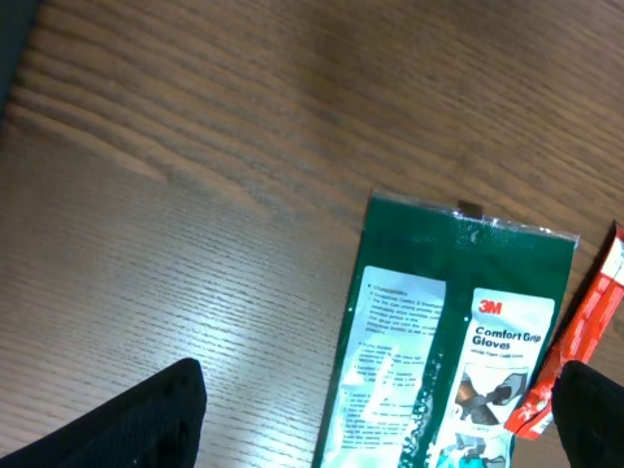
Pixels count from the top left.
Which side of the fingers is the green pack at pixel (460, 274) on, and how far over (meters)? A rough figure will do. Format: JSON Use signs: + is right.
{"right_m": 0.05}
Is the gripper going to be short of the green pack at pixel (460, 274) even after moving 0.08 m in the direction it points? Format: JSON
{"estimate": true}
